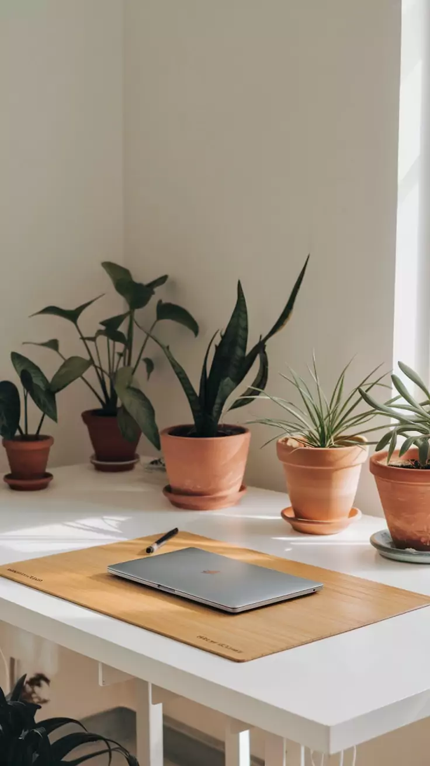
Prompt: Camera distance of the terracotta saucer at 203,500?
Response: 245 centimetres

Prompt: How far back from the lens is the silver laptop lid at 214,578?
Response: 202 centimetres

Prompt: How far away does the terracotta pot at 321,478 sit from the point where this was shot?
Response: 228 centimetres

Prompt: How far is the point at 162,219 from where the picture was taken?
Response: 294 centimetres

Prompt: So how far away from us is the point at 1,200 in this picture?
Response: 282 centimetres

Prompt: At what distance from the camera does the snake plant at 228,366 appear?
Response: 248 centimetres

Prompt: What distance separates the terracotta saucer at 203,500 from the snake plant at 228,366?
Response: 25 centimetres

